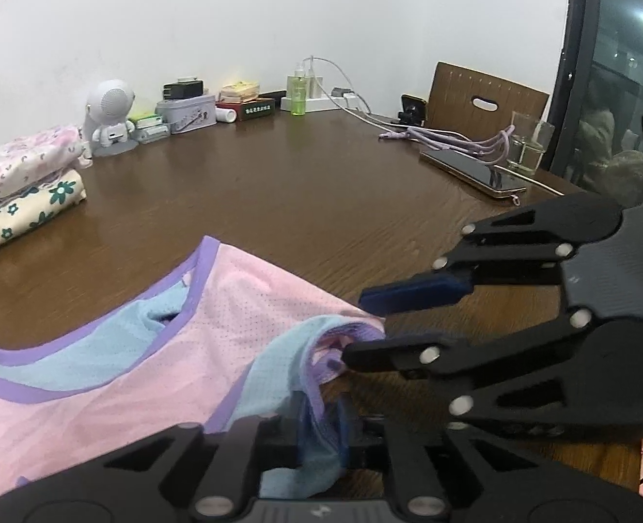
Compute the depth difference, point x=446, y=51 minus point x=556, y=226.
~108.9 centimeters
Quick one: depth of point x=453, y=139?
~64.4 centimeters
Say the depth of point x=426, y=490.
~5.8 centimeters
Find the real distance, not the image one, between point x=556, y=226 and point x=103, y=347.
~24.9 centimeters
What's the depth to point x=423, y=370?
~13.7 centimeters
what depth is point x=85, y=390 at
~15.3 centimeters
